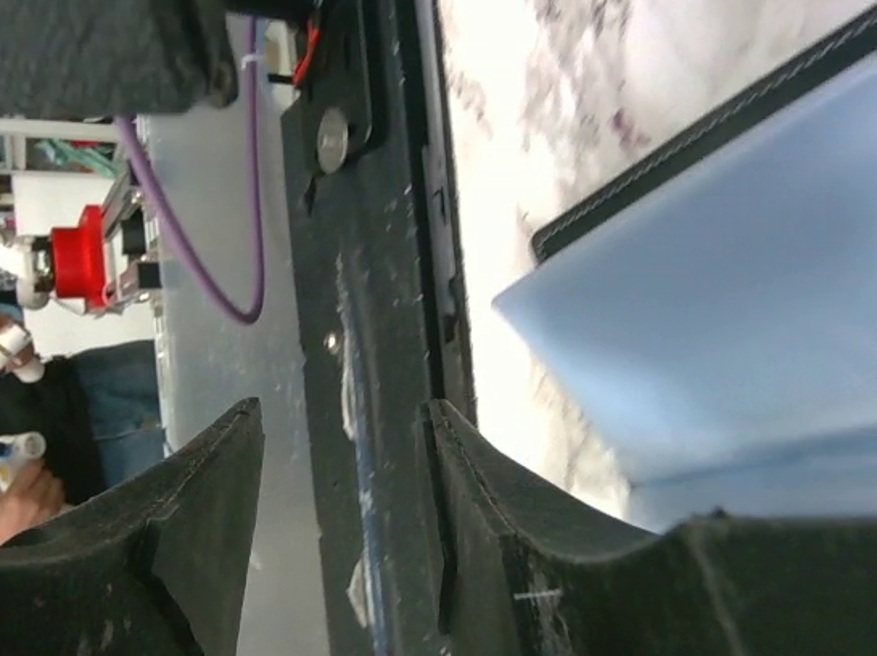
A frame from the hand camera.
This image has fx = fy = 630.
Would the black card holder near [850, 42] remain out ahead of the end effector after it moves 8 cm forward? No
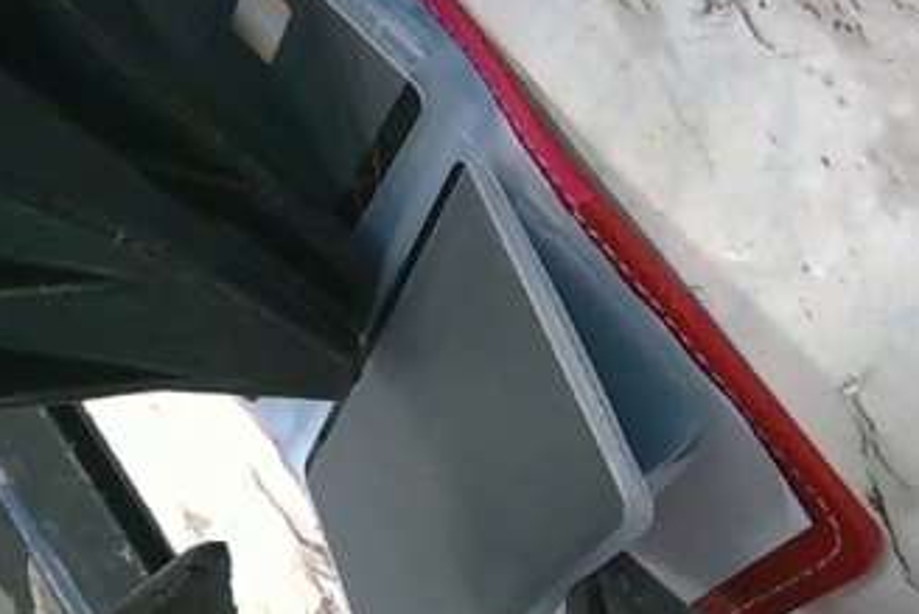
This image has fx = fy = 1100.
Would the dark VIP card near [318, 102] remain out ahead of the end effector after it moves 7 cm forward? No
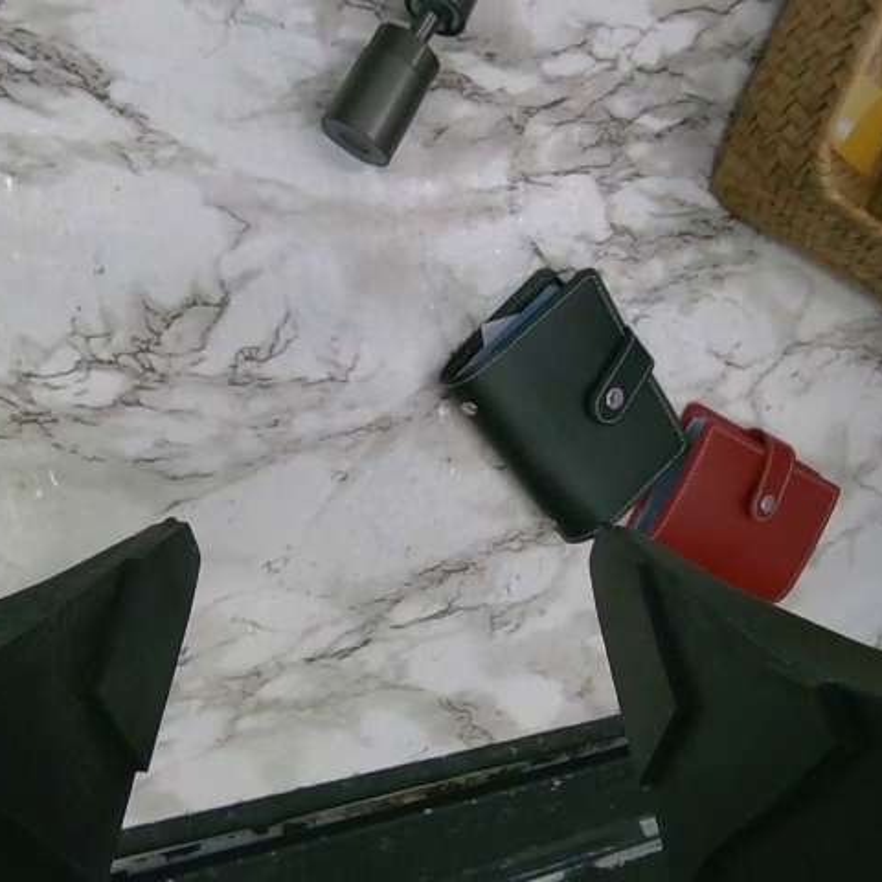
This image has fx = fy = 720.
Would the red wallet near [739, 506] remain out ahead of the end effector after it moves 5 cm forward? Yes
